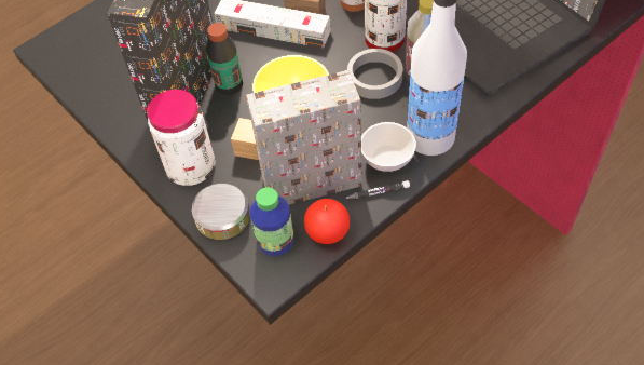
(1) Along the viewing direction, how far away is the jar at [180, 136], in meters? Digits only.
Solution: 1.11
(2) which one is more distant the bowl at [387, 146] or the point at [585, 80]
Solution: point at [585, 80]
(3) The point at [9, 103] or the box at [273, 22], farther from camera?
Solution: point at [9, 103]
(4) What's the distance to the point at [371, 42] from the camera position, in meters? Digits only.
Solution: 1.35
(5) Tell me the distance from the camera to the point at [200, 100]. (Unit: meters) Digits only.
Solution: 1.31
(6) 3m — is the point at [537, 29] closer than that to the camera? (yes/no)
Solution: yes
